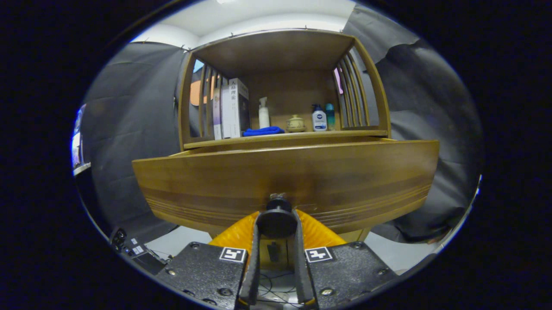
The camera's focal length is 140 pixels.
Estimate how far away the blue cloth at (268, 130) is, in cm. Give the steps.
Physical size ≈ 14.4 cm
Edge pixels: (243, 133), (282, 129)
Size in pixels = sqrt((282 - 243)^2 + (133 - 129)^2) = 39 px
Distance from the camera = focal length * physical size / size in pixels = 140 * 14.4 / 39 = 51.7 cm
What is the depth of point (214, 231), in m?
0.155
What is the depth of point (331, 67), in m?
0.490
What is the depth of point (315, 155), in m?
0.128
